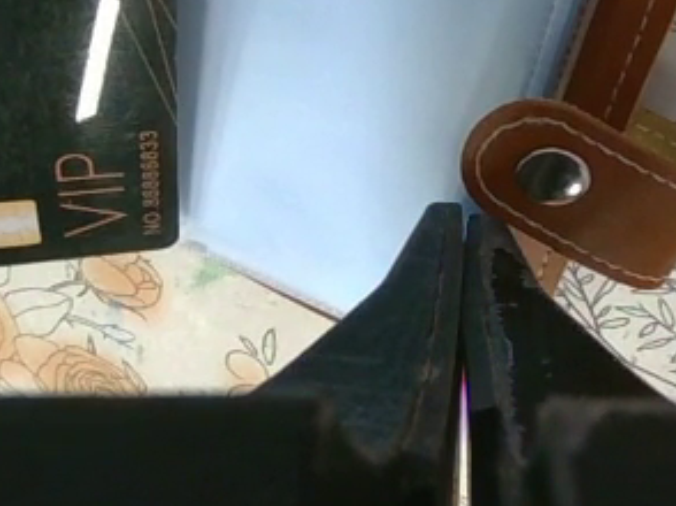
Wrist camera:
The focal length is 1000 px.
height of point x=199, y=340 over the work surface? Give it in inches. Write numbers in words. Zero inches.
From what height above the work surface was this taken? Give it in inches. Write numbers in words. Five inches.
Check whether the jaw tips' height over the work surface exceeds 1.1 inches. No.
